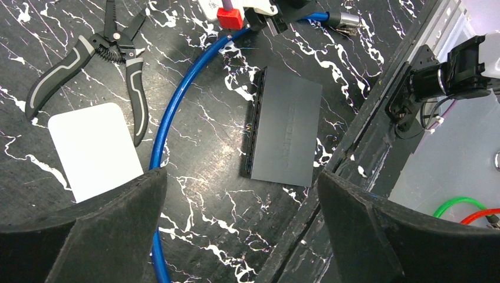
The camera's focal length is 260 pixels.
### If you reflected this image in a mirror held along its bottom edge, would the reflection show the red block at 230,17 to the right or left of the white card at 89,130?
right

### If a tool sits on the right side of the white card at 89,130 in the camera's view and pushes it sideways, will the white card at 89,130 move away from the gripper?
yes

### Taking image rows numbered from the bottom, is the row of the red block at 230,17 minus the row of the white card at 89,130 negative or positive?
positive

